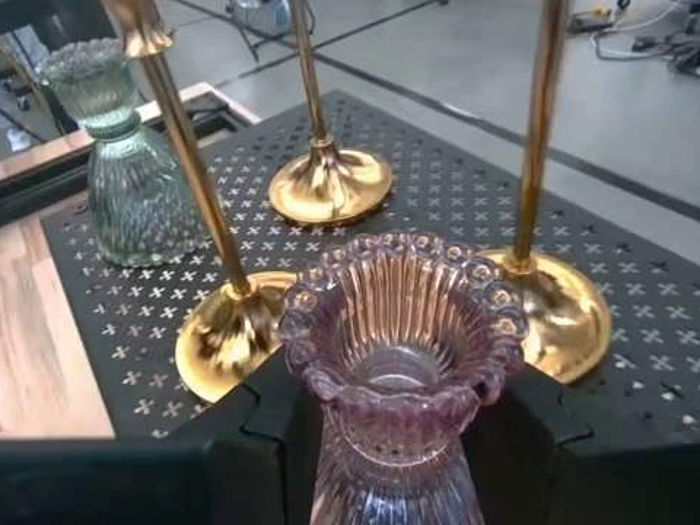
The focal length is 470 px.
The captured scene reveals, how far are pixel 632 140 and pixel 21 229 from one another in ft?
6.799

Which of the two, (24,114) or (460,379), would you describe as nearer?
(460,379)

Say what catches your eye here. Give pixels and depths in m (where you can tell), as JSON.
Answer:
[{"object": "pink cup", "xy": [394, 382]}, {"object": "green cup", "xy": [127, 164], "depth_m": 0.217}]

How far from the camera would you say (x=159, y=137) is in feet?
0.748

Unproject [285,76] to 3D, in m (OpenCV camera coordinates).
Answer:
(-0.385, -1.104, 2.831)

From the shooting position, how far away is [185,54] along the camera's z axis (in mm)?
3307

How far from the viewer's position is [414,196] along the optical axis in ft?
0.802

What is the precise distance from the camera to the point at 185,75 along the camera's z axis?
3.037m

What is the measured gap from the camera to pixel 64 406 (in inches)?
13.45

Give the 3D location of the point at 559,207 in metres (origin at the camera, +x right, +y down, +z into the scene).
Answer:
(0.097, -0.025, 0.222)

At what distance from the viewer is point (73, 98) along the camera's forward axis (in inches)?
7.72

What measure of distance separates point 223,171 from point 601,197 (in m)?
1.692

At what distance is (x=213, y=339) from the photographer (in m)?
0.182

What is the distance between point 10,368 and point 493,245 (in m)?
0.382

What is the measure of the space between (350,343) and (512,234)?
0.472 ft

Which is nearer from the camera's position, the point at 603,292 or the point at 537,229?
the point at 603,292

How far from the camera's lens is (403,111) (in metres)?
2.314
